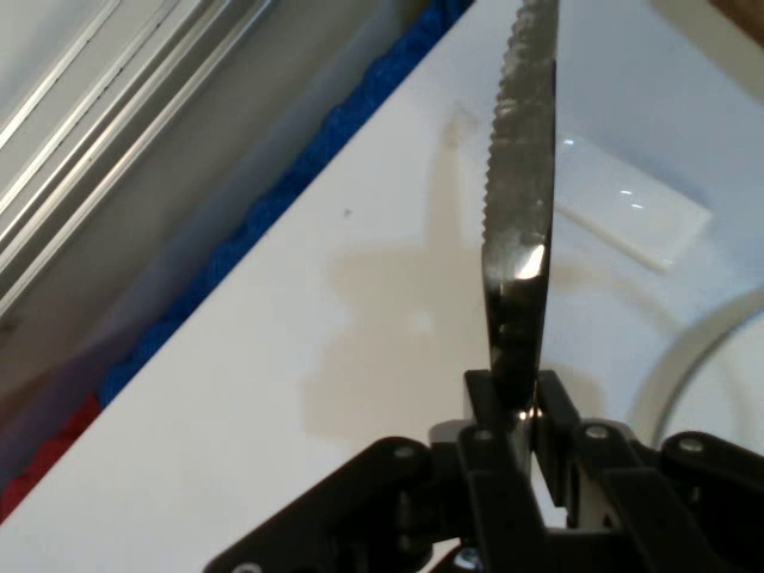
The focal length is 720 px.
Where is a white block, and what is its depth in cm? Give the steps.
Position in the image: (633, 215)
Edge pixels: (595, 234), (635, 168)
Size in the image = √((635 − 595)² + (234 − 168)²) = 77 px
Real size ≈ 3.3 cm
Distance from the camera = focal length × real size ÷ size in the image = 720 × 3.3 ÷ 77 = 30.9 cm
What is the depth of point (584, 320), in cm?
33.1
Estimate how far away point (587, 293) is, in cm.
33.1
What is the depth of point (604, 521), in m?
0.116
